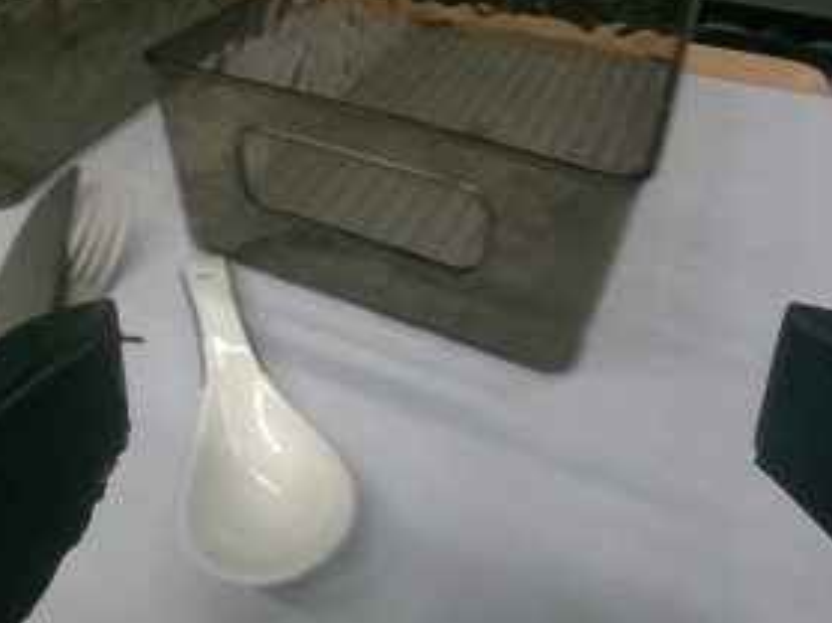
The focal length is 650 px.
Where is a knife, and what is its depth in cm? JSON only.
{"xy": [25, 287], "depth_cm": 22.0}
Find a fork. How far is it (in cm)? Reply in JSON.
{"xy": [99, 225], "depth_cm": 25.6}
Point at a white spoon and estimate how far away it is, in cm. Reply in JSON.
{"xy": [266, 499], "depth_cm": 16.6}
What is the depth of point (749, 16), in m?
1.483
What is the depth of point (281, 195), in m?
0.272
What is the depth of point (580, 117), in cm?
32.8
